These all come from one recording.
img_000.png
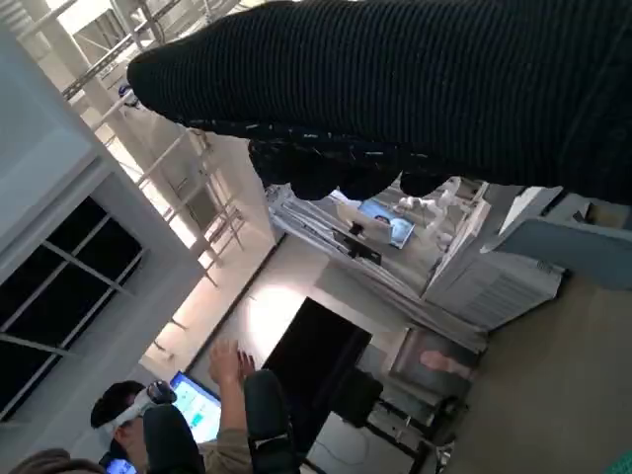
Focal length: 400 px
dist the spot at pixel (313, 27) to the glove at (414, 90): 22 mm.
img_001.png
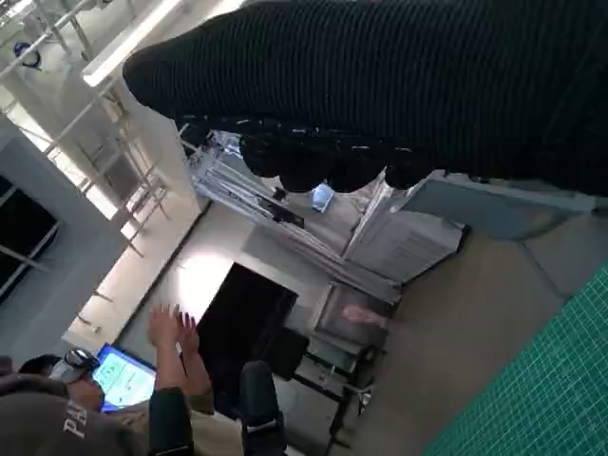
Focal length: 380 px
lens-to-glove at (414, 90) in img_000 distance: 64 mm.
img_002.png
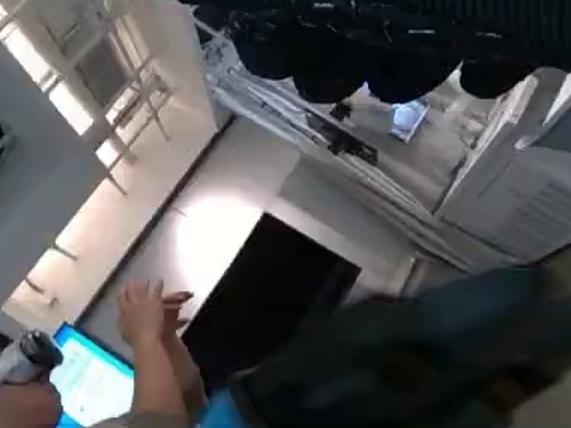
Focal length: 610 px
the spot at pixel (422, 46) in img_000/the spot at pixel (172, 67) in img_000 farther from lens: The spot at pixel (172, 67) in img_000.
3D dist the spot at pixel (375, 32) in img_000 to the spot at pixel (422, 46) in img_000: 9 mm.
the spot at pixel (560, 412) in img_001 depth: 357 mm.
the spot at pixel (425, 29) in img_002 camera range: 92 mm.
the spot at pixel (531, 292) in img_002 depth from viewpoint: 150 mm.
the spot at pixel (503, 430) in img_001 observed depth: 420 mm.
